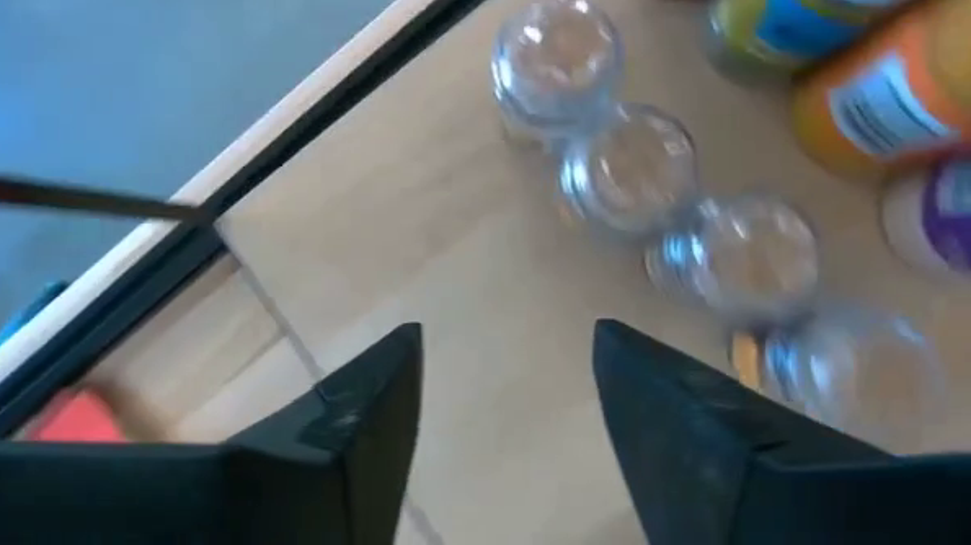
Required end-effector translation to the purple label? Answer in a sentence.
Measured from the fingertips in the gripper frame, the purple label lies 14.3 cm right, 2.1 cm up and 6.4 cm forward.
